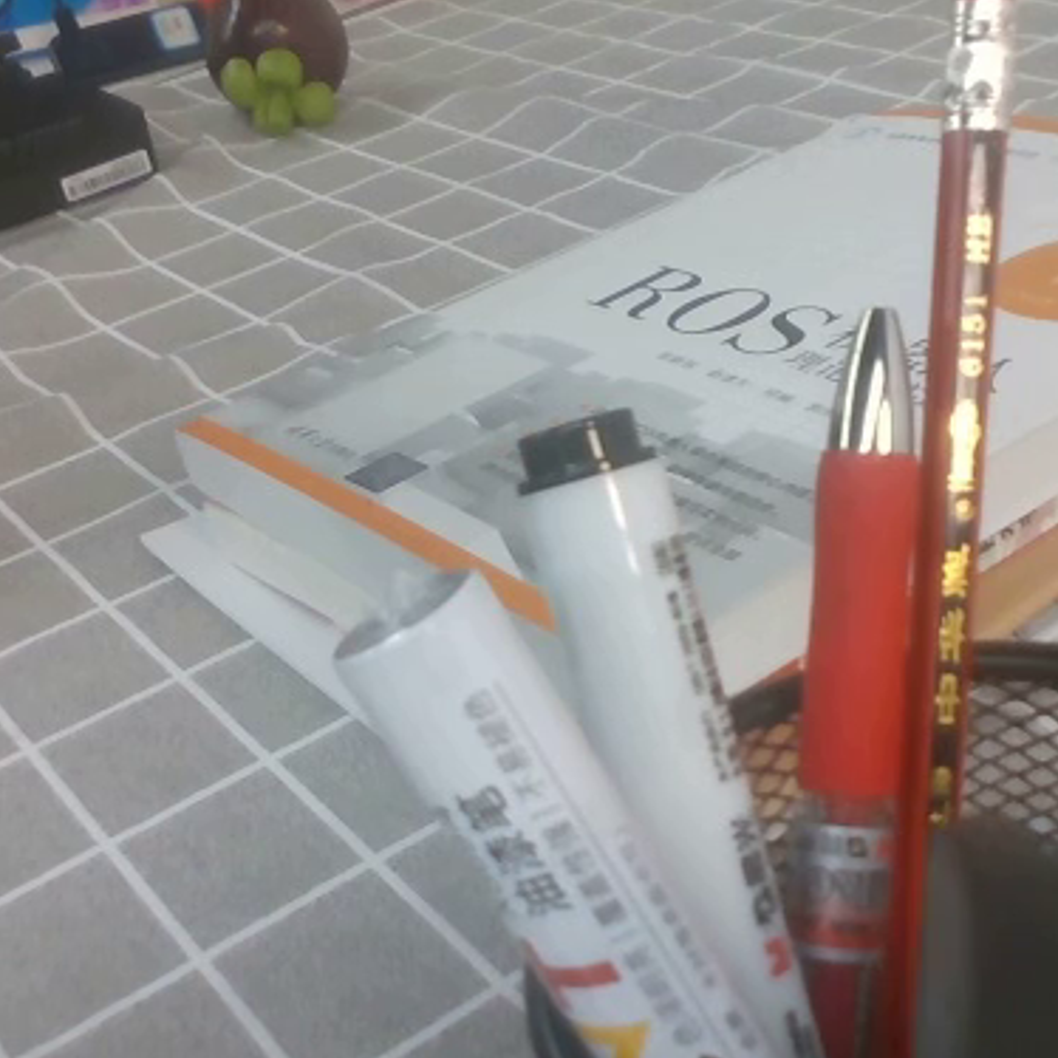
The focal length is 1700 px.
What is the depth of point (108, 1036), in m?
0.310
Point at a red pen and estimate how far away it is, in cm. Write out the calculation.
Position in the image: (850, 765)
Endpoints: (801, 717), (899, 724)
Apparent size = sqrt((899 - 801)^2 + (724 - 717)^2) = 98 px
Actual size ≈ 1.1 cm
Depth = focal length * actual size / apparent size = 1700 * 1.1 / 98 = 19.1 cm
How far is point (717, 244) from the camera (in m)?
0.470
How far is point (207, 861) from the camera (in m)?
0.348
